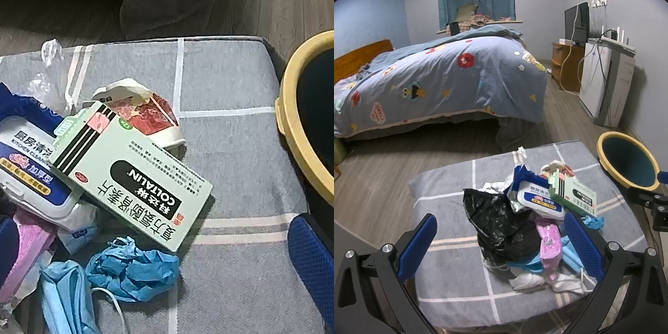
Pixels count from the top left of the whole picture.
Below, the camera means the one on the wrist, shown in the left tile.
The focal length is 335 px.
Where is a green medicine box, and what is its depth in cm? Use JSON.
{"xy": [136, 180], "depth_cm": 26.0}
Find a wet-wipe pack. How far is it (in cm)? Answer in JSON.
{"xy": [33, 169], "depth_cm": 24.9}
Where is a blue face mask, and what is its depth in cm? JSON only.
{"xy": [71, 310], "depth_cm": 22.4}
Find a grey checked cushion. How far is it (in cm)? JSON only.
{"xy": [234, 294], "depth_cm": 23.8}
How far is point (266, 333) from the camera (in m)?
0.215
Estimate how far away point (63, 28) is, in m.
0.805
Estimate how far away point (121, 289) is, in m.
0.240
